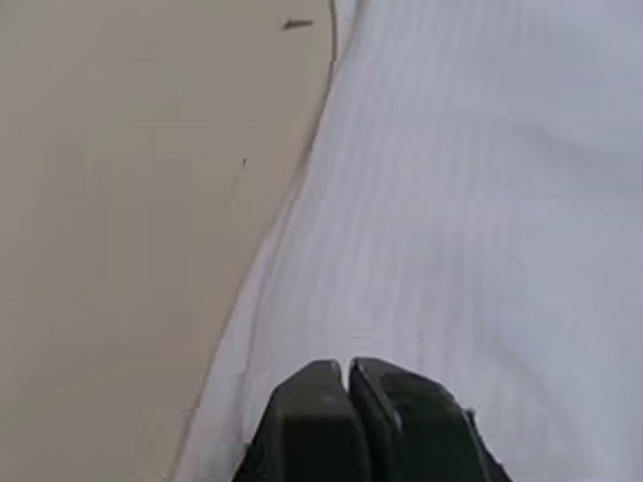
The spot at (166, 118) sits 19.5 cm from the camera.
Of the pair the spot at (146, 181) and the spot at (368, 433), the one farther out is the spot at (146, 181).
Between the spot at (609, 361) and the spot at (205, 218), the distance is 8.3 cm.
